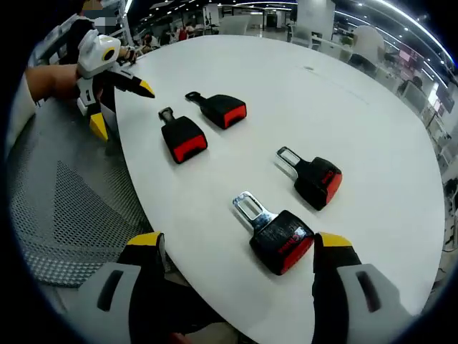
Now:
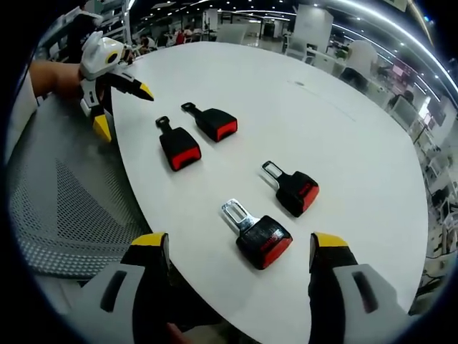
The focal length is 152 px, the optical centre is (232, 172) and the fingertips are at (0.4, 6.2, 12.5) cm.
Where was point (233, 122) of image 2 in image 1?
[242, 107]
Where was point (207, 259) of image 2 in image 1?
[217, 263]
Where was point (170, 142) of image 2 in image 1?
[173, 132]
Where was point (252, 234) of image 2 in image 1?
[268, 234]
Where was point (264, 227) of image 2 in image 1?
[283, 225]
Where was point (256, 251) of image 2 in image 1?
[273, 254]
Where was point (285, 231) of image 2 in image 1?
[308, 229]
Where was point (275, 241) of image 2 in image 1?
[296, 242]
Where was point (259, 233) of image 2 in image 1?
[277, 232]
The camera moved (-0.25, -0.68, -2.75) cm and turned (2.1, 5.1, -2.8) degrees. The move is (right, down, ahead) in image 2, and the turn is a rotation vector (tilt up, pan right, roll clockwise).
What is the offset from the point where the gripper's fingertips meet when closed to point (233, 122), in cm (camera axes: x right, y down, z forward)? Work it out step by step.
Same point in image 1: (242, 107)
Lens distortion: small
With the camera's turn undone = (242, 107) rotated by (-2.1, -5.1, 2.8) degrees = (231, 114)
Disparity in y = 114 − 122 = -8 px, too small to triangulate
Depth by eye ≈ 26.4 cm
Right of the camera ≈ 0.1 cm
Down from the camera ≈ -8.9 cm
From the fingertips = (right, down, depth) − fingertips = (0.1, -8.9, 26.4) − (0.4, 6.2, 12.5) = (-0.3, -15.1, 13.9) cm
Would closing now pinch that exact spot? no
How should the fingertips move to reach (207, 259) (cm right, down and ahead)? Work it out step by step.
Same point in image 1: (217, 263)
Lens distortion: large, but it mostly cancels out here
With the camera's turn undone = (217, 263) rotated by (-2.1, -5.1, 2.8) degrees = (198, 271)
Disparity in y = 271 − 259 = 12 px
Pixels from centre = 271 − 172 = 99 px
Depth = (focal length × move down − pixels from centre × move ahead) / disparity = (152 × (-0.68) − 99 × (-2.75)) / 12 = (-103.36 − (-272.25)) / 12 = 168.89 / 12 = 14.1 cm
Right of the camera ≈ -2.7 cm
Down from the camera ≈ 9.3 cm
From the fingertips = (right, down, depth) − fingertips = (-2.7, 9.3, 14.1) − (0.4, 6.2, 12.5) = (-3.1, 3.1, 1.6) cm
Would closing now pinch that exact spot? no
